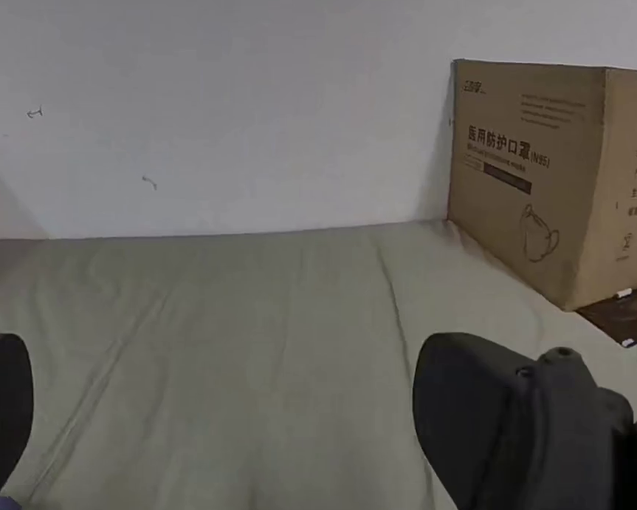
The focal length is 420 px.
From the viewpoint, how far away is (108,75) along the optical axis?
955 mm

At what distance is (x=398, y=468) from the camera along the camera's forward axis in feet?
1.700

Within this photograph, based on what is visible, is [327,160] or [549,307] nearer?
[549,307]

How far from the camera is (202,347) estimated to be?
0.729 m

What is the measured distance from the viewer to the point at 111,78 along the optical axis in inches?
37.86

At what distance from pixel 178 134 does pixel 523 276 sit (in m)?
0.980

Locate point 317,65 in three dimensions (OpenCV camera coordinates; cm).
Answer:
(1.0, -51.6, 108.0)

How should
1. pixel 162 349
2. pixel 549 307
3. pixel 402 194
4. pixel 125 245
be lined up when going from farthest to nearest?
pixel 402 194, pixel 125 245, pixel 549 307, pixel 162 349

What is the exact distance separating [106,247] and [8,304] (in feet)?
1.184

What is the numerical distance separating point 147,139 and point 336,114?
21.36 inches

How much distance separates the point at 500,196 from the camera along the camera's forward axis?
3.482ft

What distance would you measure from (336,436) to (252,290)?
0.434 m

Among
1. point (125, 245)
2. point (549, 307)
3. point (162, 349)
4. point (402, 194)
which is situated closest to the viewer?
point (162, 349)

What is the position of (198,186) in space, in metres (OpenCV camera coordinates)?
(-0.340, -0.190, 1.146)

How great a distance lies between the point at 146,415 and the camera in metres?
0.565

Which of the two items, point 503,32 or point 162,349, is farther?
point 503,32

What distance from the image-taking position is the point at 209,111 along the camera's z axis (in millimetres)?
1066

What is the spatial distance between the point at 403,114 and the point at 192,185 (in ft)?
2.156

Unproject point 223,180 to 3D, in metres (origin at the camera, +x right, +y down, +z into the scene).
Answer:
(-0.268, -0.208, 1.156)

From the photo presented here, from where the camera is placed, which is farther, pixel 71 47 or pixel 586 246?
pixel 71 47

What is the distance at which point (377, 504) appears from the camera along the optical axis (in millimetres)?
469

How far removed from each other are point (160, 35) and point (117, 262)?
621 millimetres

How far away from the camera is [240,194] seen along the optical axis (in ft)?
3.886
